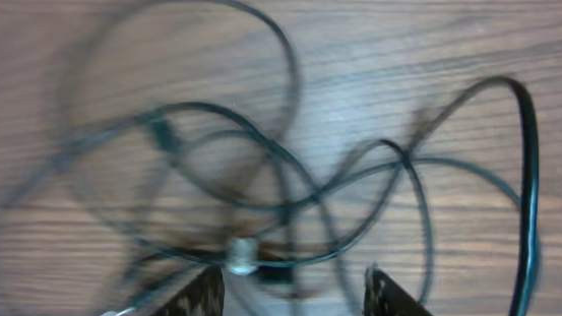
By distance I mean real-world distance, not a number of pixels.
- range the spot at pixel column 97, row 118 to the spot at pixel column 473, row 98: 248 millimeters
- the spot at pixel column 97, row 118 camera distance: 219 millimeters
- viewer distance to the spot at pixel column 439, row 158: 217 millimeters
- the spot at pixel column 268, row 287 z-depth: 220 millimeters
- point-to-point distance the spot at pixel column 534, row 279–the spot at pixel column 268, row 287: 185 millimeters
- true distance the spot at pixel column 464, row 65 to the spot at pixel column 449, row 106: 29 millimeters
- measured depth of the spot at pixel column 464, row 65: 215 millimeters
